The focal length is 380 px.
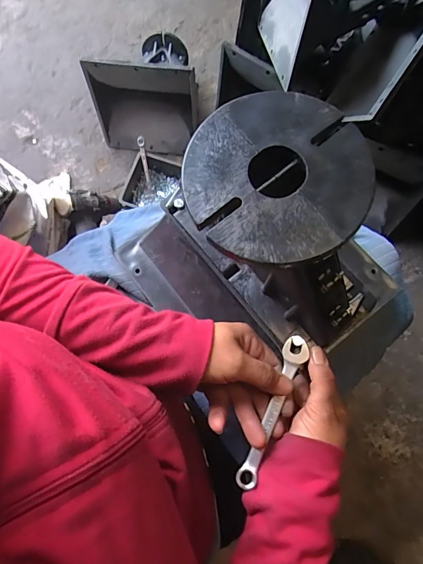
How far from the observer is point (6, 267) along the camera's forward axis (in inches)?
12.34

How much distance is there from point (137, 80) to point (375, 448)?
91.8cm

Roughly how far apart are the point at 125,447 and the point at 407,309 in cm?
40.1

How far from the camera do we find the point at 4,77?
1.037 metres

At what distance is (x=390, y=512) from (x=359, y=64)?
35.68 inches

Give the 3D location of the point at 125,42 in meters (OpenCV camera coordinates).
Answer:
(-0.239, -0.668, 1.069)

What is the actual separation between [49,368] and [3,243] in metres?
0.159

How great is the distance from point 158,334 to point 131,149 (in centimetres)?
77.9

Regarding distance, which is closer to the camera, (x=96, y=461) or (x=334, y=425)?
(x=96, y=461)

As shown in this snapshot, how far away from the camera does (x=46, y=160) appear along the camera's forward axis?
3.177 ft

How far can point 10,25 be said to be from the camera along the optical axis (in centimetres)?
110.3

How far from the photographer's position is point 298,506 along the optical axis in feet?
0.974

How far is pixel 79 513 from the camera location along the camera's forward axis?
19.1 cm

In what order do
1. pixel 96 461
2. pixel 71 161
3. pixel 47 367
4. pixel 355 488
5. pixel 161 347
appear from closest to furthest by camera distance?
pixel 96 461, pixel 47 367, pixel 161 347, pixel 355 488, pixel 71 161

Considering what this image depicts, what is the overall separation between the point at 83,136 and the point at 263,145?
877mm

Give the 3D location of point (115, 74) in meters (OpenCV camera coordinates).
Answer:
(-0.202, -0.435, 0.805)

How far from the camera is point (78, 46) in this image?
1.068 metres

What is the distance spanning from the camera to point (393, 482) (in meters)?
0.768

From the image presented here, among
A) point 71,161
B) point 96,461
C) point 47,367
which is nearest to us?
point 96,461

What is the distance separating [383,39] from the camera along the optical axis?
758mm

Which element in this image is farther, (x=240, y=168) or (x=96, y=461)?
(x=240, y=168)

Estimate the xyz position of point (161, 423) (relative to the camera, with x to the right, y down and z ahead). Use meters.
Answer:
(-0.039, 0.112, 0.305)

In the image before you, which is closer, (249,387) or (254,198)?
(254,198)
